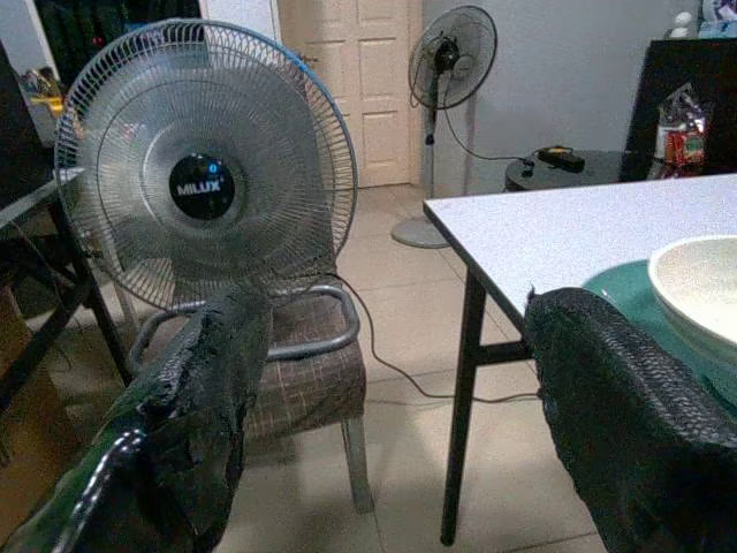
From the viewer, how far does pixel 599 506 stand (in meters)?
0.074

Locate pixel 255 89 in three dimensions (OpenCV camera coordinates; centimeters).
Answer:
(-15.3, -24.5, 63.1)

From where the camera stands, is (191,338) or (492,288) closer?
(191,338)

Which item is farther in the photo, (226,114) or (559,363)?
(226,114)

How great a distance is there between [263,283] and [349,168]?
0.232 m

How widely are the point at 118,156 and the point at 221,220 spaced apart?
0.163 m

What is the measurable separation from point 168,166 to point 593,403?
668 millimetres

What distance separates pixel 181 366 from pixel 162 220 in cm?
66.3

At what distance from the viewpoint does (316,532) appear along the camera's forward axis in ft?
2.975

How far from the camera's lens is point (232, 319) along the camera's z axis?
80 millimetres

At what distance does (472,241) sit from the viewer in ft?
1.650

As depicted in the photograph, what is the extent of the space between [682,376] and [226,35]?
0.695m

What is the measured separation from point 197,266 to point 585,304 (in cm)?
70.1

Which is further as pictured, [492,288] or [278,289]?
[278,289]

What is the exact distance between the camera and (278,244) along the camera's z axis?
70.9 cm

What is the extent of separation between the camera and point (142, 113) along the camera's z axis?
62.9 centimetres

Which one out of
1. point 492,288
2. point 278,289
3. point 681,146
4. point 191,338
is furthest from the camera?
point 681,146

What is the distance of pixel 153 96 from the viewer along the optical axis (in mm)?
625

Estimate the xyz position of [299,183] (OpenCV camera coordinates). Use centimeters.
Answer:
(-9.9, -12.5, 67.6)

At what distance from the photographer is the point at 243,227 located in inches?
26.78

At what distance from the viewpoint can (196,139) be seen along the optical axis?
636 millimetres

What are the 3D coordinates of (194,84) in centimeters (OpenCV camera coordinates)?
(-23.4, -24.9, 62.4)

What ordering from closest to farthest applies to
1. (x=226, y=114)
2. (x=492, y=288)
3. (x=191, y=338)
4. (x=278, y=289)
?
(x=191, y=338)
(x=492, y=288)
(x=226, y=114)
(x=278, y=289)
